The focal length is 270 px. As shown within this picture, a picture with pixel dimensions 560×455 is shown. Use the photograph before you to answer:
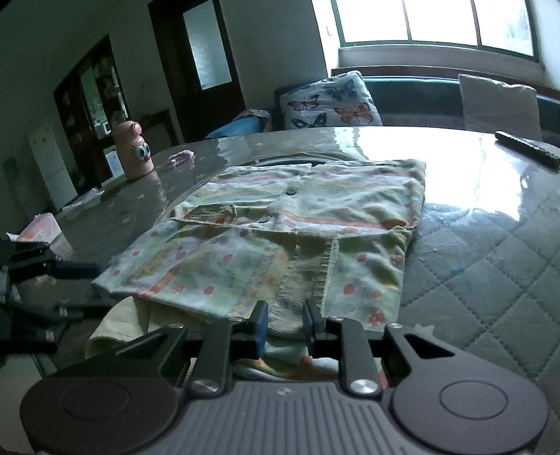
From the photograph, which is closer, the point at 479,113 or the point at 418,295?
the point at 418,295

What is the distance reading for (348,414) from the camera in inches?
1.67

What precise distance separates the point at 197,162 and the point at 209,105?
232.8 centimetres

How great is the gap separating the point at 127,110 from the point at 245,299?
138.33 inches

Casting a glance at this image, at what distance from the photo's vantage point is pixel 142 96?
254.6 cm

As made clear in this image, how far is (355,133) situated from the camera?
547mm

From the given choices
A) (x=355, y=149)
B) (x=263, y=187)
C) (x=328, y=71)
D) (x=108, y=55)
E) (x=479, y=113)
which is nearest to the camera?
(x=263, y=187)

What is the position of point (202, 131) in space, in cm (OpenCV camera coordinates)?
(-85.7, -106.3, 277.7)

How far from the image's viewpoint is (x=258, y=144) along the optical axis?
0.601 meters

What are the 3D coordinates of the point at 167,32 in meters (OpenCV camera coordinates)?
(-1.179, -2.061, 2.118)

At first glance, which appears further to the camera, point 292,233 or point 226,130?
point 226,130

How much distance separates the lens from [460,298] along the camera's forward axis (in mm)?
158

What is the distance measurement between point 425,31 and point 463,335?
2.794 meters

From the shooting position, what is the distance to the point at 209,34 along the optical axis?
2203 mm

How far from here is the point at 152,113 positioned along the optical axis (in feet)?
8.643

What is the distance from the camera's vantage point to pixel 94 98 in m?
3.106

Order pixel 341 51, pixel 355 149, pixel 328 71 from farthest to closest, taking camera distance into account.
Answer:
1. pixel 341 51
2. pixel 328 71
3. pixel 355 149

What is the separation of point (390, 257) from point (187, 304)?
0.157 metres

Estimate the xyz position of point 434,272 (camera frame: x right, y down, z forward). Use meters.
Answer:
(0.121, 0.034, 0.186)

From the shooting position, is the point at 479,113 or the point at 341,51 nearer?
the point at 479,113

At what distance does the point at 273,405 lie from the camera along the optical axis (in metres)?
0.047

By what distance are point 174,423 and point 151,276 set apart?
0.704ft

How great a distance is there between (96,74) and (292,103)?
3.062m
